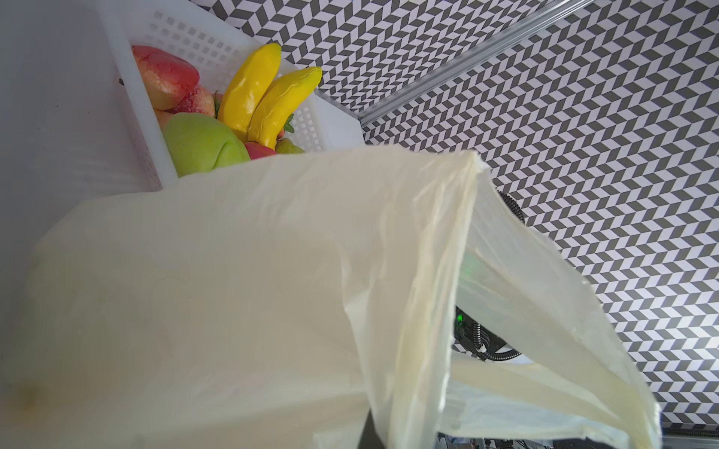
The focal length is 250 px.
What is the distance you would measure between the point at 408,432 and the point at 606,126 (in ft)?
2.62

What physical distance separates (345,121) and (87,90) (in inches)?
21.53

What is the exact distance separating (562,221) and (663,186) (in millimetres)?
201

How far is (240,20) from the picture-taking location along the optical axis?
437 mm

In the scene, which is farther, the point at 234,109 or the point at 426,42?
the point at 426,42

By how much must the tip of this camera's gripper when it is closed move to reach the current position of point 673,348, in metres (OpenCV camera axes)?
(0.679, 0.173, 0.498)

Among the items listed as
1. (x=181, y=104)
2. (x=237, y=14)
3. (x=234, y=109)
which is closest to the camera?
(x=181, y=104)

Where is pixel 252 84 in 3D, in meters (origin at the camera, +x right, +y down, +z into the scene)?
(-0.180, -0.203, 0.338)

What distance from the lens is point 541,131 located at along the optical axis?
650mm

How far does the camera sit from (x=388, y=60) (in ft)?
2.05

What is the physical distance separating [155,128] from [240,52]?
0.17 m

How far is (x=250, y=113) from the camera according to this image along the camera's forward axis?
1.137ft

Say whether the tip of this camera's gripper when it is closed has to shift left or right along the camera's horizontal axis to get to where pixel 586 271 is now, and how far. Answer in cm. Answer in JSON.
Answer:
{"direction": "right", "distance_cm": 51.1}

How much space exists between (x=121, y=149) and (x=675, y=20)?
99.0 centimetres

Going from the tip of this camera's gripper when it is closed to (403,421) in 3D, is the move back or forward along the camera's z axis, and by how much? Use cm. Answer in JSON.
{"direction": "back", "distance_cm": 2.5}

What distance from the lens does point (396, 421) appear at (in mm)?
69

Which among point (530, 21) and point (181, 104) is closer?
point (181, 104)

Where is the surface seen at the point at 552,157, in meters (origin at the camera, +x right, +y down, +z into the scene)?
(0.426, -0.213, 0.647)

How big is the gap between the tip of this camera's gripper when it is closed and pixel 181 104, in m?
0.38

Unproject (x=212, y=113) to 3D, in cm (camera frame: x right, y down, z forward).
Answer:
(-22.9, -16.2, 33.1)

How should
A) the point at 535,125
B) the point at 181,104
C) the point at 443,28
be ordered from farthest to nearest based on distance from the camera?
the point at 535,125 > the point at 443,28 > the point at 181,104

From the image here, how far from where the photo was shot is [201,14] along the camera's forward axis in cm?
28.1

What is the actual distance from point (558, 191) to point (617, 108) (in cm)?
20.1

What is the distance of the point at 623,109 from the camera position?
0.58m

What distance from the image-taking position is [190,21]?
0.27m

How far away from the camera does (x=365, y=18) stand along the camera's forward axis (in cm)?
49.5
